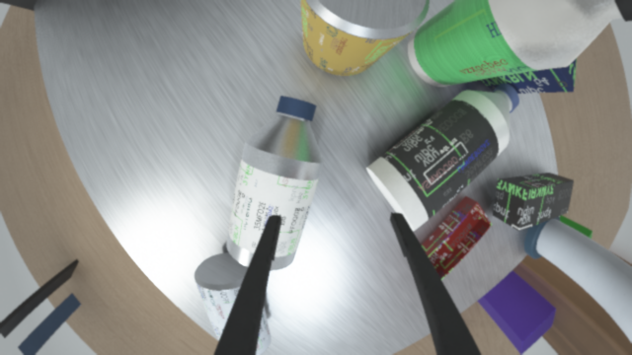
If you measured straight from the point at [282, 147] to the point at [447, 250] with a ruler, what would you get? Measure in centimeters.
23.9
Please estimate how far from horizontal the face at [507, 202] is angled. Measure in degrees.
90
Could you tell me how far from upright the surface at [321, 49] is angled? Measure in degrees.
0
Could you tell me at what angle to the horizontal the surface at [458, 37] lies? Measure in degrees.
90
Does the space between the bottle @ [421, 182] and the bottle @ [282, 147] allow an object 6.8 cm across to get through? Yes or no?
no
